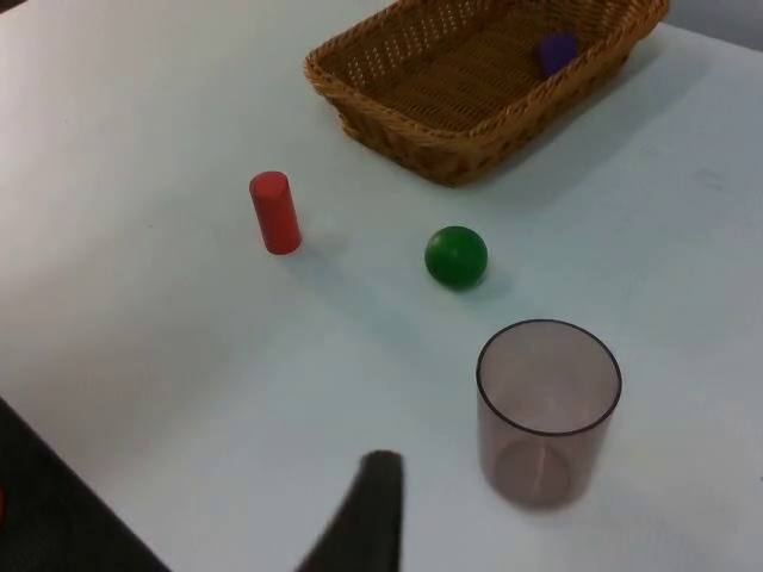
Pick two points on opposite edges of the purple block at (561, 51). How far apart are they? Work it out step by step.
Physical span: about 3.6 cm
Edge pixels: (538, 59), (576, 47)
Span in pixels = sqrt((576 - 538)^2 + (59 - 47)^2) = 40 px
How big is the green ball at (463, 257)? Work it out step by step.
Physical span: about 4.3 cm
Edge pixels: (425, 257), (487, 257)
Span in pixels = 487 - 425 = 62 px
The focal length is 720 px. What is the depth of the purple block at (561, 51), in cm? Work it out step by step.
Depth = focal length * physical span / span in pixels = 720 * 3.6 / 40 = 64.8 cm
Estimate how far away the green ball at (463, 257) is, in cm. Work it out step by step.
Depth = focal length * physical span / span in pixels = 720 * 4.3 / 62 = 49.9 cm
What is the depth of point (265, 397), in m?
0.47
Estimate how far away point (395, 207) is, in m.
0.58
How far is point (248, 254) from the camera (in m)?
0.56
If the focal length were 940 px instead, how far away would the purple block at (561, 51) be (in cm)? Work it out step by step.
Depth = focal length * physical span / span in pixels = 940 * 3.6 / 40 = 84.6 cm
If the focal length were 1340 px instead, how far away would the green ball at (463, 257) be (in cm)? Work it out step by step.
Depth = focal length * physical span / span in pixels = 1340 * 4.3 / 62 = 92.9 cm
